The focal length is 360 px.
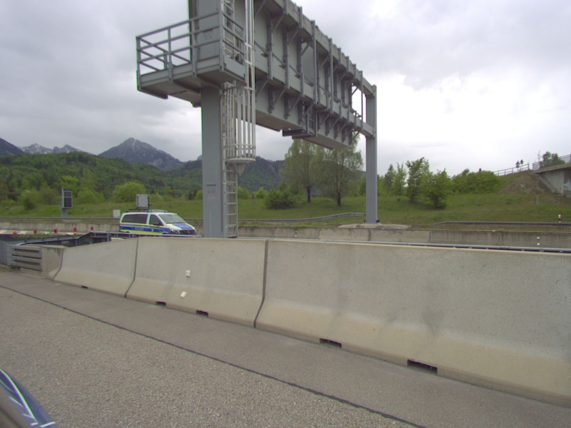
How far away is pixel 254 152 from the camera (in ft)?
30.8

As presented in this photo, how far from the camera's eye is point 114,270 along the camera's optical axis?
304 inches

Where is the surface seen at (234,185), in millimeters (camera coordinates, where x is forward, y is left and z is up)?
(9772, 1354, 731)

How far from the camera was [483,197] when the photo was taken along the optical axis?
169 ft

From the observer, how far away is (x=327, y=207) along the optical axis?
53.3 meters

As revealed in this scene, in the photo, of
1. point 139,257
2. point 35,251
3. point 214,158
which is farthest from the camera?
point 35,251

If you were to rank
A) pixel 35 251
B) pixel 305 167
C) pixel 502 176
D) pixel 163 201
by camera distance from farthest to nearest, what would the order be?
pixel 163 201 → pixel 502 176 → pixel 305 167 → pixel 35 251

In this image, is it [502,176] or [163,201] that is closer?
[502,176]

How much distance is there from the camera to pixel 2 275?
36.5 ft

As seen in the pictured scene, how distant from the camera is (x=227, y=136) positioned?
9769mm

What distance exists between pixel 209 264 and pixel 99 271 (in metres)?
3.72

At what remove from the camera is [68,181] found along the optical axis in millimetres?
76119

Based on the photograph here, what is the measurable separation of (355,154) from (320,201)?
43.4 feet

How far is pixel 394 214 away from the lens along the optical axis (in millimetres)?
46269

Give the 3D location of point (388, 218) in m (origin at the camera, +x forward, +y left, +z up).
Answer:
(41.02, -11.95, -0.50)

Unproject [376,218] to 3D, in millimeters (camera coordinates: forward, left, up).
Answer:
(22614, -5808, -290)

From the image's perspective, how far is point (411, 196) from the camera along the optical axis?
51525 mm

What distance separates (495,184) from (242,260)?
60677mm

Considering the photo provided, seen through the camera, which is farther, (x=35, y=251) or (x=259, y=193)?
(x=259, y=193)

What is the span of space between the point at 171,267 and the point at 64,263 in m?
4.58

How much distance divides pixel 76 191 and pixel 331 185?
5630cm

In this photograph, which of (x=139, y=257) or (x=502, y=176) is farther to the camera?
(x=502, y=176)

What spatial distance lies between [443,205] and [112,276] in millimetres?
47064
